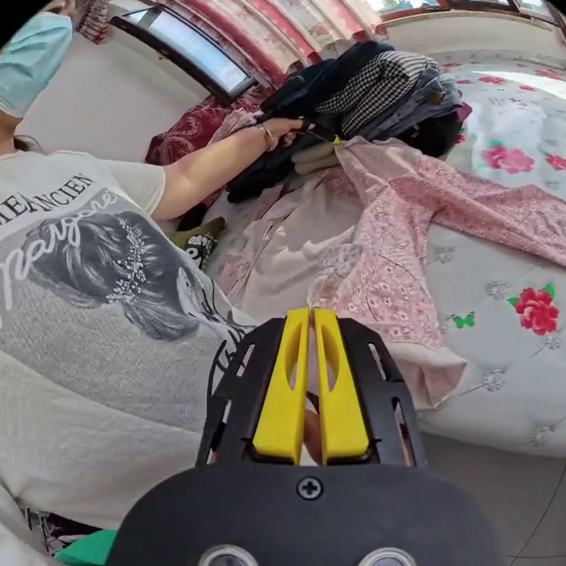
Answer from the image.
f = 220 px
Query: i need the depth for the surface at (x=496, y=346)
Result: It's roughly 21.1 centimetres from the lens.
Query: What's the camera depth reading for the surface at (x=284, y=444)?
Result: 5.4 centimetres.
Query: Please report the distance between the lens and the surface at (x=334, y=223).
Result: Its depth is about 54.8 centimetres.
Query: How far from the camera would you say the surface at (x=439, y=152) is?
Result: Roughly 42.8 centimetres from the viewpoint.
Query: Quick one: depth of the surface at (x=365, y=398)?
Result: The depth is 6.3 centimetres.
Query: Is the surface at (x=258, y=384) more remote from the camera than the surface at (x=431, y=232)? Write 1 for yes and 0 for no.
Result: 0
